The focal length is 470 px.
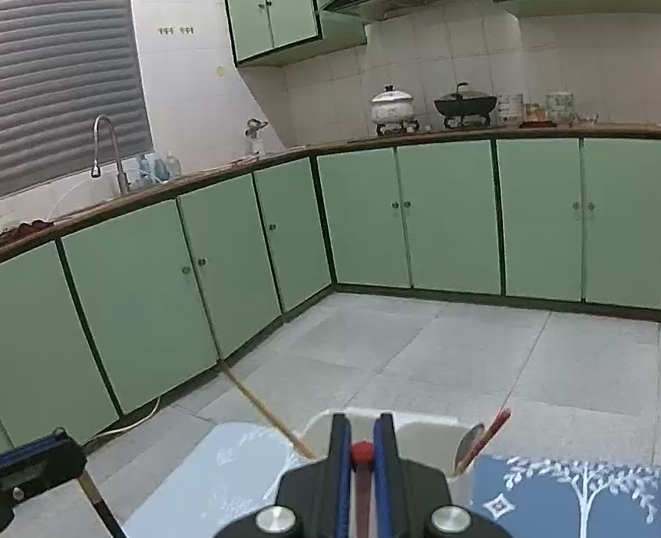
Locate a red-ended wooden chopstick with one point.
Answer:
(362, 519)

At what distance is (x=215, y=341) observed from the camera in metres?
1.868

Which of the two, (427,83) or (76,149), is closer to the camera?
(76,149)

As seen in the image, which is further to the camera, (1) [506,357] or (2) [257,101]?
(2) [257,101]

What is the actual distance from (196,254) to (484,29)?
5.878 feet

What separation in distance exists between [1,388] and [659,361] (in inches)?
87.54

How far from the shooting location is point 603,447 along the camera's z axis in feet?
3.479

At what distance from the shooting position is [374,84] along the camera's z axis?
2604mm

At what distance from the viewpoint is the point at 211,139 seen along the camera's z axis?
2511 millimetres

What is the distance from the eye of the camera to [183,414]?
1.631 m

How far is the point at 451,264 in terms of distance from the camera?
211.9 cm

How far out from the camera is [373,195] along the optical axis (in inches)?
88.07

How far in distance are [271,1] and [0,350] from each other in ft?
7.024

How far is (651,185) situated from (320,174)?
1556 mm

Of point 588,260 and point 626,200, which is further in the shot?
point 588,260

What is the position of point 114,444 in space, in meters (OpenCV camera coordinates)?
(-0.799, 0.617, 1.504)

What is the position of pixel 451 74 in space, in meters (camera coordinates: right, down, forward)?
(0.629, -1.054, 2.316)

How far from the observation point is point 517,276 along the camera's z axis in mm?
1939
